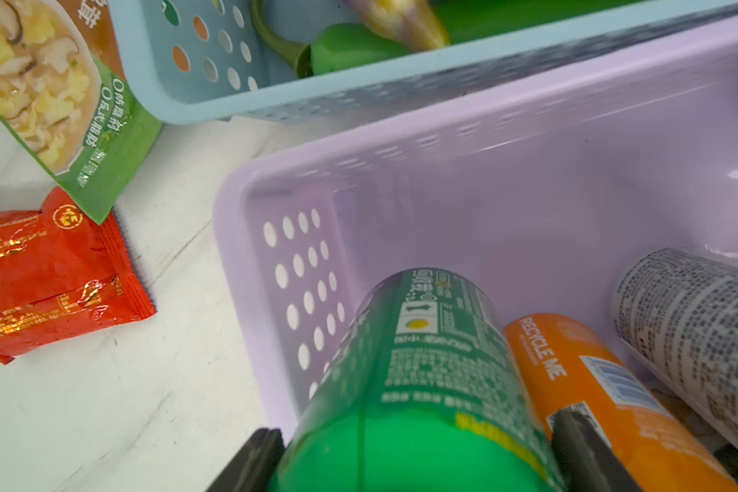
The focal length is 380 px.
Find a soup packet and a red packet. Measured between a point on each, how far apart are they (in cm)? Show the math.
Soup packet: pixel (23, 34), depth ≈ 19.2 cm
Red packet: pixel (40, 284), depth ≈ 20.2 cm
Difference in the image plane ≈ 11.9 cm
Depth difference = 20.2 - 19.2 = 1.0 cm
Straight-line distance = √(difference in the image plane² + depth difference²) = √(11.9² + 1.0²) = 11.9 cm
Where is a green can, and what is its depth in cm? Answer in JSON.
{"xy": [419, 401], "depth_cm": 6.8}
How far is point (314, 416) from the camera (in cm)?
7.4
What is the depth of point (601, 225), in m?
0.185
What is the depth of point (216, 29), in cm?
14.9
